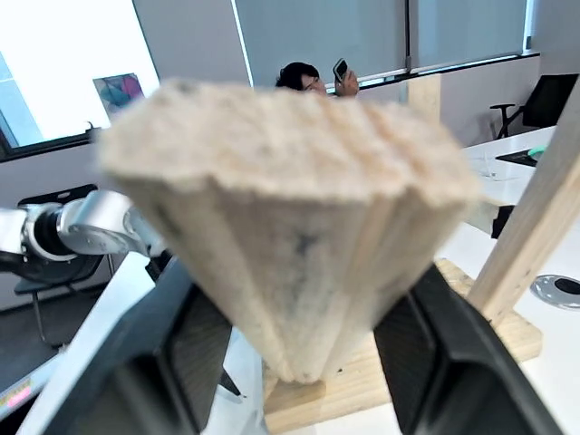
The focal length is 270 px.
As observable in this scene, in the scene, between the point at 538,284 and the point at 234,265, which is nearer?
the point at 234,265

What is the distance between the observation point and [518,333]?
9.04 inches

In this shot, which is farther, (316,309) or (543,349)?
(543,349)

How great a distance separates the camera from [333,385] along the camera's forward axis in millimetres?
220

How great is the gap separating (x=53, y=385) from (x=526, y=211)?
446 millimetres

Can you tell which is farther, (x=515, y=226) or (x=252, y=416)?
(x=252, y=416)

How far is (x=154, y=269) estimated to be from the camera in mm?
268

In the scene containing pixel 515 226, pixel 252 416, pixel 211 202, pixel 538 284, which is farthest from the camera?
pixel 538 284

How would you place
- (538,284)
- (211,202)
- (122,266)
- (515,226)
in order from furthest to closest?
(122,266) → (538,284) → (515,226) → (211,202)

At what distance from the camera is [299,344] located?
0.078m

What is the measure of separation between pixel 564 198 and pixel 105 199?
1.208 ft

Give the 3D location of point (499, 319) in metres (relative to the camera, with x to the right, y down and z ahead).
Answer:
(0.170, 0.073, 0.227)

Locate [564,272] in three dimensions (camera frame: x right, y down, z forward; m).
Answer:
(0.317, 0.049, 0.319)

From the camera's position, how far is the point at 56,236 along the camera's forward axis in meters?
0.306

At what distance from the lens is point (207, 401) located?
70 mm

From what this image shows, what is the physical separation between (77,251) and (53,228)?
0.034 meters

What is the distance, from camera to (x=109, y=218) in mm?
276

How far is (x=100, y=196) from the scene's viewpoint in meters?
0.285

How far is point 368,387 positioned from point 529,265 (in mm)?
143

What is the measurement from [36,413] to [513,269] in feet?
1.409

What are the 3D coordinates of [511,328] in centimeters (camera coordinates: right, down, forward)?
(18.6, 8.4, 23.5)

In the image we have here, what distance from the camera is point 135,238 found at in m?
0.280

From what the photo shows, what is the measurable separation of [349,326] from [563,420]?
0.236m
